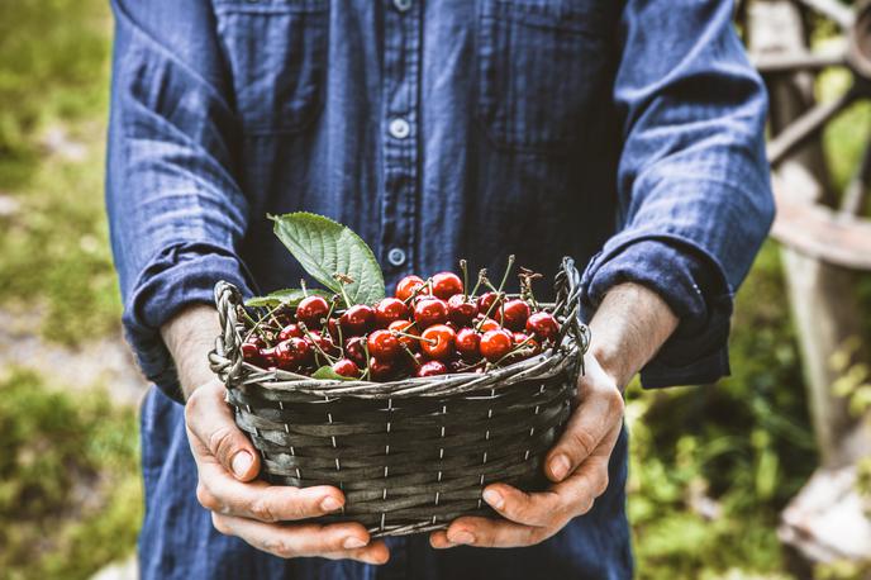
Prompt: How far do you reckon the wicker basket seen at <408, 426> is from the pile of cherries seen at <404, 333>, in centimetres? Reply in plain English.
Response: Roughly 6.3 cm.

